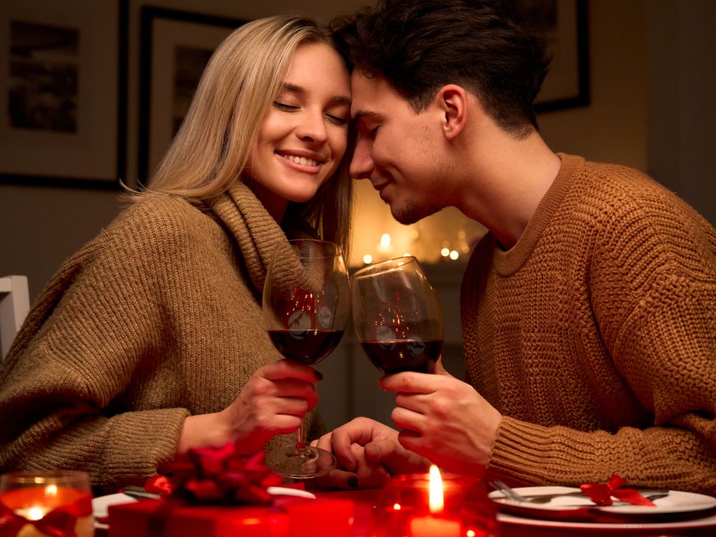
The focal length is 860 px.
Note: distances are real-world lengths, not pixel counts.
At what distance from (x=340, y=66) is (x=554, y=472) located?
108 centimetres

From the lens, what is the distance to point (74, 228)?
3855mm

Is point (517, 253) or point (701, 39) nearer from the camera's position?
point (517, 253)

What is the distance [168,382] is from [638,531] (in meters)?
0.96

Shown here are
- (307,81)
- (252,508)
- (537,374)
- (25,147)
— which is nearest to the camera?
(252,508)

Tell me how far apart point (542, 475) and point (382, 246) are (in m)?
3.40

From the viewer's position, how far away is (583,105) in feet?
12.6

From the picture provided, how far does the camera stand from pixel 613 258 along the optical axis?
1320mm

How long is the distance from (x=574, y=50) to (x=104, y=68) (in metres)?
2.13

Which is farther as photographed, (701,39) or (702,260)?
(701,39)

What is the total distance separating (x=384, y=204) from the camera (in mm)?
4624

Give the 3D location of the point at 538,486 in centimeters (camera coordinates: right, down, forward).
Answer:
(24, 29, 114)

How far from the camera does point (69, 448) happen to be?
1430 mm

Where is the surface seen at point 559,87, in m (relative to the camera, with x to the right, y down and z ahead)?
(0.92, -0.82, 3.90)

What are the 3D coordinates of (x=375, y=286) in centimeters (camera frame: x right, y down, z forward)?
(2, 2, 102)

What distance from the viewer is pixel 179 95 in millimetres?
4098

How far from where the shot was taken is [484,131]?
1.70 meters

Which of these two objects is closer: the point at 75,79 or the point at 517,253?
the point at 517,253

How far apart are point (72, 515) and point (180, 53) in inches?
145

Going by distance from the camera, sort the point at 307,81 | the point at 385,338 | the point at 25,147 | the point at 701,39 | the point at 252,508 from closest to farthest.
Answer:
the point at 252,508
the point at 385,338
the point at 307,81
the point at 701,39
the point at 25,147

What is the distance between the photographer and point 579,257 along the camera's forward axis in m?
1.39

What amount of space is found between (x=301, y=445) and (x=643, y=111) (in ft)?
9.57

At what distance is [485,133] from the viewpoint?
1.70 meters
